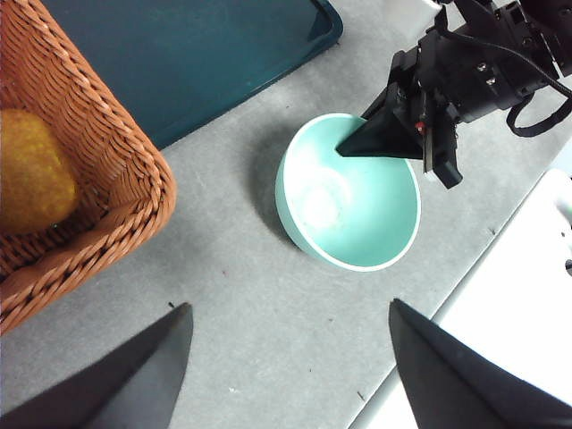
How far to go forward till I'm level with the yellow-orange fruit located at column 31, row 174?
About 0.110 m.
In gripper-forward terms, how far away is the brown wicker basket located at column 117, row 197 from the tips?
About 0.145 m.
What forward advance puts the fingertips level with the mint-teal bowl located at column 357, row 201?
About 0.241 m.
pointing at the dark teal plate located at column 197, row 54: required horizontal and vertical move
0.081 m left / 0.078 m up.
